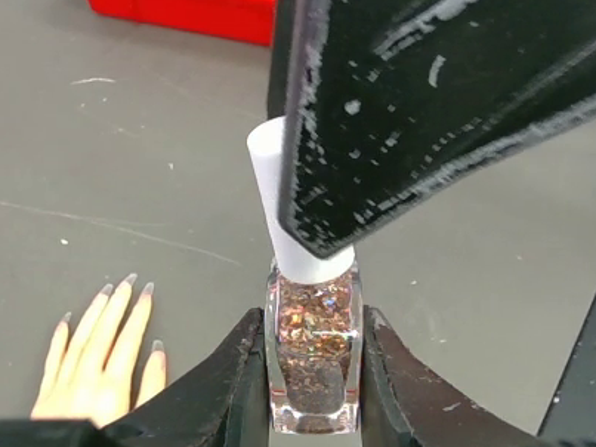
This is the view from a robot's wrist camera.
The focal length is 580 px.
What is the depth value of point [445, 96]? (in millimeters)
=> Estimated at 78 mm.
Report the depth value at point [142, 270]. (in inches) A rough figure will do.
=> 19 in.
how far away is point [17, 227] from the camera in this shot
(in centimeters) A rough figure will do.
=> Around 50 cm.
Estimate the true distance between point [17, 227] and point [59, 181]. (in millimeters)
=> About 55 mm apart.
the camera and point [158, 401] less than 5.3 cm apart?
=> Nope
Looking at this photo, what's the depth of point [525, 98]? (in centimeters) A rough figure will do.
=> Close to 8 cm.
